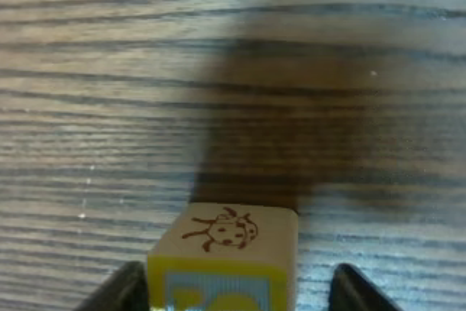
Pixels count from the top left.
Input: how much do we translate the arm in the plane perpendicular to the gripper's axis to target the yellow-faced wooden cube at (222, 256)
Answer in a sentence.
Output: The sideways and vertical offset from the gripper's axis to the yellow-faced wooden cube at (222, 256) is 0.3 centimetres left and 0.5 centimetres up.
